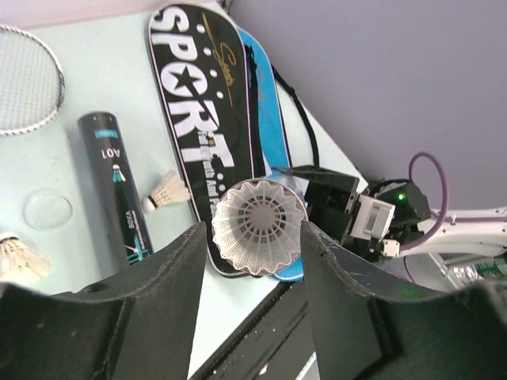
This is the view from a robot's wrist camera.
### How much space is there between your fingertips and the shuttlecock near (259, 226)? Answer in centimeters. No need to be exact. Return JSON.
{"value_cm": 5}

